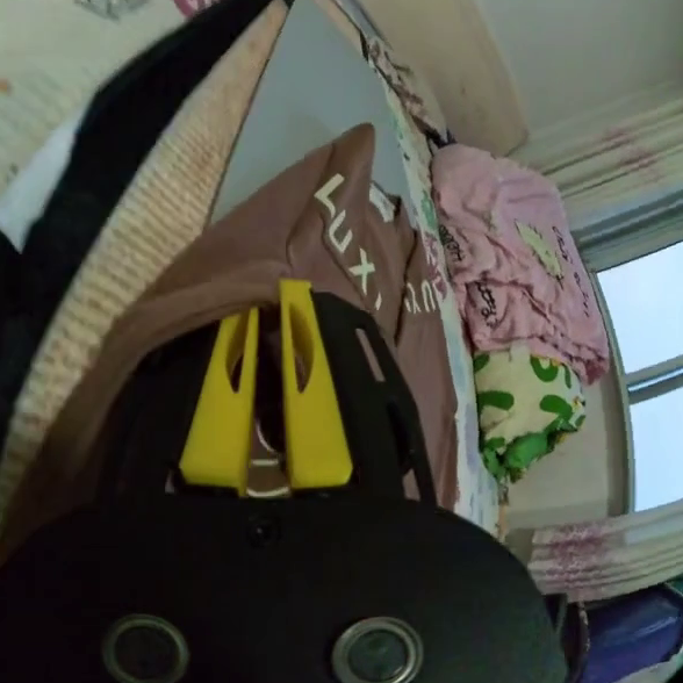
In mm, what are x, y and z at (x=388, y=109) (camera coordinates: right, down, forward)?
(242, -938, 1143)

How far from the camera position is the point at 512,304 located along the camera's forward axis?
1.21 meters

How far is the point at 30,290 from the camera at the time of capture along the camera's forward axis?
142mm

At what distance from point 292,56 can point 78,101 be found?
0.57 m

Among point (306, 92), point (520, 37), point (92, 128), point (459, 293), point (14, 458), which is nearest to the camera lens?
point (14, 458)

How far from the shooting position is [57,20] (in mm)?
125

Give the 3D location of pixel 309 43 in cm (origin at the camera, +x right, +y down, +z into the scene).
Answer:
(-4.4, -78.1, 63.2)

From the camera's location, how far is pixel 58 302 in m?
0.16

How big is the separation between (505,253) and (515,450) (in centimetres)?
83.5

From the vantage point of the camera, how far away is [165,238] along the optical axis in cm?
23.8

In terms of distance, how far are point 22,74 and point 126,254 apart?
7.52 inches

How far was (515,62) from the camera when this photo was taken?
73.04 inches

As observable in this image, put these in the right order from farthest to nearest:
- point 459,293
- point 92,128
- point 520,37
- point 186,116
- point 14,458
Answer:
point 520,37
point 459,293
point 186,116
point 92,128
point 14,458

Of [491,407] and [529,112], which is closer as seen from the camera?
[491,407]

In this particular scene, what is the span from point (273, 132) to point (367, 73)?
1.08m

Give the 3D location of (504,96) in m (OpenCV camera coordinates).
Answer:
(1.520, -1.926, 2.123)

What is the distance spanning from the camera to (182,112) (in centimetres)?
26.2

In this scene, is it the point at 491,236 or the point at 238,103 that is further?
the point at 491,236

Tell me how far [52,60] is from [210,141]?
19.2 cm

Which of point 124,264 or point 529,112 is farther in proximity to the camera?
point 529,112

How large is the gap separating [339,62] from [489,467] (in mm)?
1647

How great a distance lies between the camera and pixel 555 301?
1.28 meters

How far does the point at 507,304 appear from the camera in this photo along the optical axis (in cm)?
121.0
